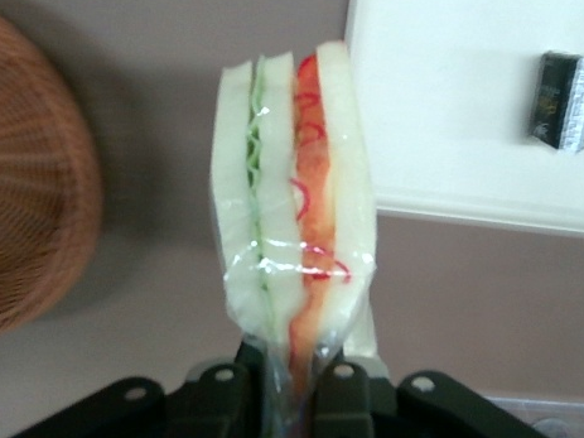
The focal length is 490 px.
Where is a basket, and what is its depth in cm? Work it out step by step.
Location: (28, 196)
Endpoints: (28, 42), (28, 319)
Apparent size = 319 − 42 = 277 px
Physical size ≈ 21.9 cm
Depth = focal length × physical size ÷ apparent size = 490 × 21.9 ÷ 277 = 38.7 cm
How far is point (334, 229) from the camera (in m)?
0.139
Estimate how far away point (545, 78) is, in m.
0.397
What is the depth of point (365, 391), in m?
0.108
